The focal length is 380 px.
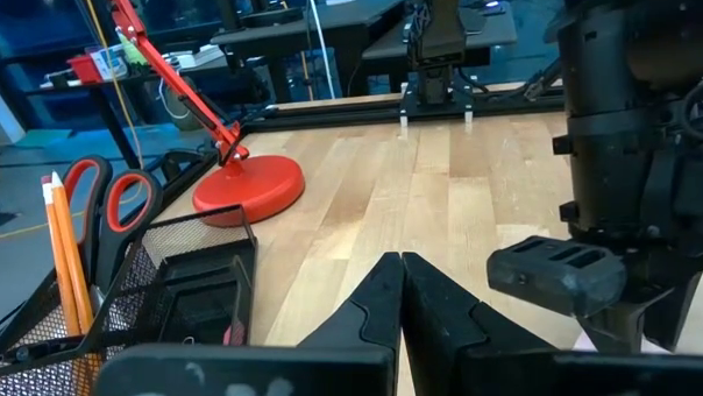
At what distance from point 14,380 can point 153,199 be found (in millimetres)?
122

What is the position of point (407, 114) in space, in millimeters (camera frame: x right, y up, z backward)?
(97, 142, -646)

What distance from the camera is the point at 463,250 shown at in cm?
35.6

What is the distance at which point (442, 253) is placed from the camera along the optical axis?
0.357 m

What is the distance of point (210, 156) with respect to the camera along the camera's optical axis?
0.626 meters

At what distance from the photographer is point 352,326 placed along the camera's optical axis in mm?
63

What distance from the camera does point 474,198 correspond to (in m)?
0.430

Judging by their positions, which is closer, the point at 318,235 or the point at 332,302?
the point at 332,302

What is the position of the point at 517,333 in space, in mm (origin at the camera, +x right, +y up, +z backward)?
(27, -22, -60)

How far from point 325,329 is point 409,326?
0.032 meters

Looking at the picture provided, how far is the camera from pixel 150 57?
50.4 cm

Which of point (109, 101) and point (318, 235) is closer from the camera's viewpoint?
point (318, 235)

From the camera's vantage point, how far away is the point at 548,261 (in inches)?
6.74

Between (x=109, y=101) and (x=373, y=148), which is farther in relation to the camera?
(x=109, y=101)

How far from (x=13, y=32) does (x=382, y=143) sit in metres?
4.554

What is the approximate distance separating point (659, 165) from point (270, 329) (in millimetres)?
279

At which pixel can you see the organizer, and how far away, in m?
(184, 301), 0.301 m

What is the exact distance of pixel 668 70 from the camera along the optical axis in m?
0.152
